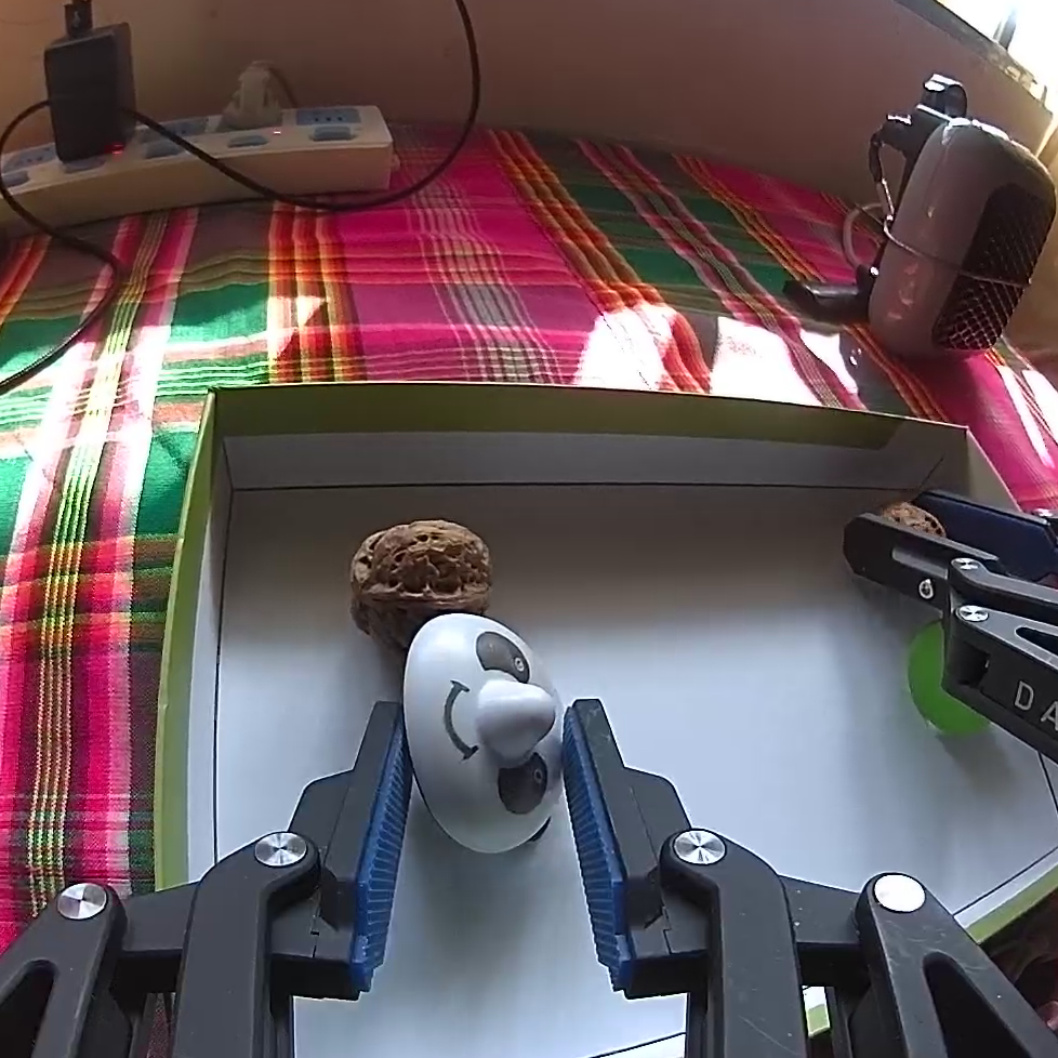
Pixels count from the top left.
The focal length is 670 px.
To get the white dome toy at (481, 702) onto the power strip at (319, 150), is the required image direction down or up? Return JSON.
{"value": "up"}
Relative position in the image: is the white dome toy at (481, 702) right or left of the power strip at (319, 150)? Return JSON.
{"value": "right"}
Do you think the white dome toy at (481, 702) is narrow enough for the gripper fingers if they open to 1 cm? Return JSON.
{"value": false}
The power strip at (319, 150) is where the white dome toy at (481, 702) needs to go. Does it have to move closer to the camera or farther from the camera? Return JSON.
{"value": "farther"}
